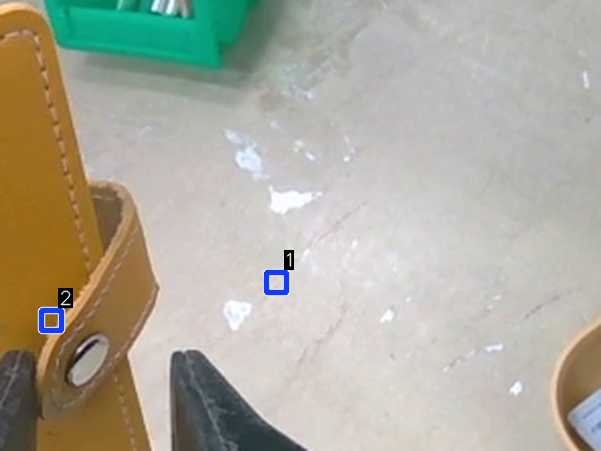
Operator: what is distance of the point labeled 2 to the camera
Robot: That's 14.2 cm.
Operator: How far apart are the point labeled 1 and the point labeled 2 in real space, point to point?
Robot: Straight line: 36.2 cm.
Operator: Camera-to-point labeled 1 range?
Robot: Its depth is about 50.3 cm.
